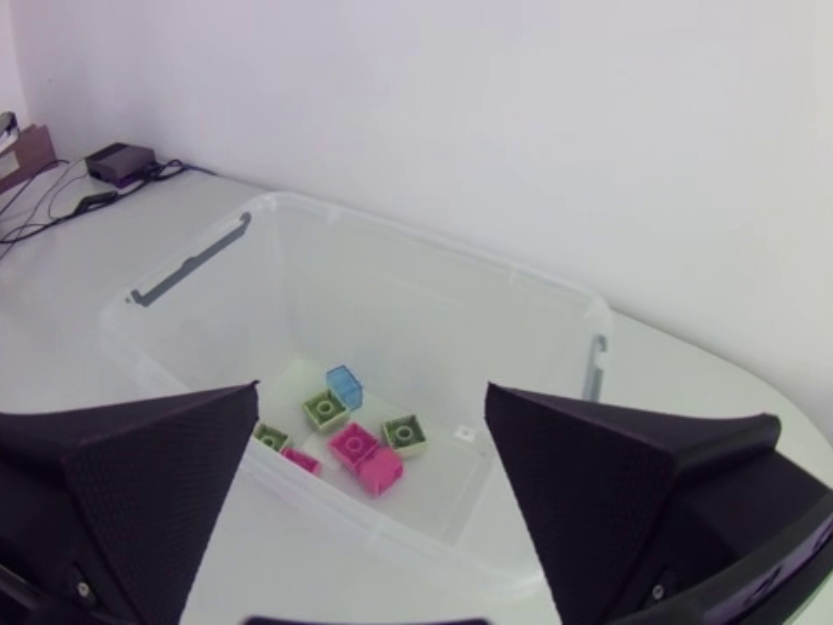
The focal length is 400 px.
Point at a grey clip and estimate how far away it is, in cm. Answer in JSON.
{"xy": [191, 261], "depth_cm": 26.6}
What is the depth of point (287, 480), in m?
0.140
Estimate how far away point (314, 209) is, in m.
0.308
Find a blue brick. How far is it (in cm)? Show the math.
Location: (342, 381)
Edges: (332, 369), (360, 405)
Size in the image = √((360 − 332)² + (405 − 369)²) = 46 px
Real size ≈ 4.1 cm
Distance from the camera = focal length × real size ÷ size in the image = 400 × 4.1 ÷ 46 = 35.7 cm
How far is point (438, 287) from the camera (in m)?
0.284
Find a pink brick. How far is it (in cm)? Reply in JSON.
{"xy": [363, 453], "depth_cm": 30.9}
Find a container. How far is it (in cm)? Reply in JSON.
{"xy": [410, 261], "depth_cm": 28.7}
